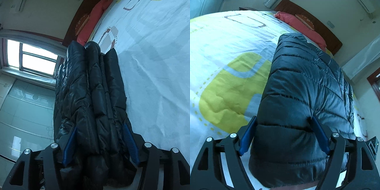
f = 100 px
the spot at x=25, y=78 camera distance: 197 centimetres.
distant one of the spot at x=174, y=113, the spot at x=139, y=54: The spot at x=139, y=54.
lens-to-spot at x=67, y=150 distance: 8 centimetres.
